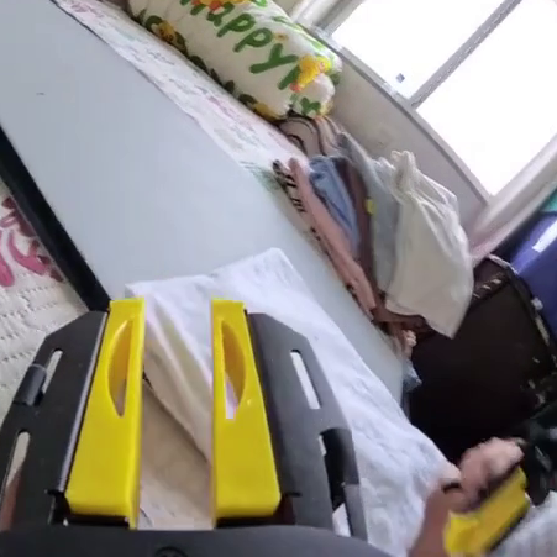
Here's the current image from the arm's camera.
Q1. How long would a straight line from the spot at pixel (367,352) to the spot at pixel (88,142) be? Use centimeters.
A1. 48.1 centimeters

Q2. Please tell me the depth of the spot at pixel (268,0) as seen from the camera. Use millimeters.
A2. 1529 millimeters

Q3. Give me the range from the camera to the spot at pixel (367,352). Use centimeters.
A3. 53.1 centimeters

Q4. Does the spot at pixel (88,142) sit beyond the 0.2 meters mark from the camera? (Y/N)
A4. Y

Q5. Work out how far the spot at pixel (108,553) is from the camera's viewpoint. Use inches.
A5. 1.6 inches

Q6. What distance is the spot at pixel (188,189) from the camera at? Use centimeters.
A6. 42.6 centimeters

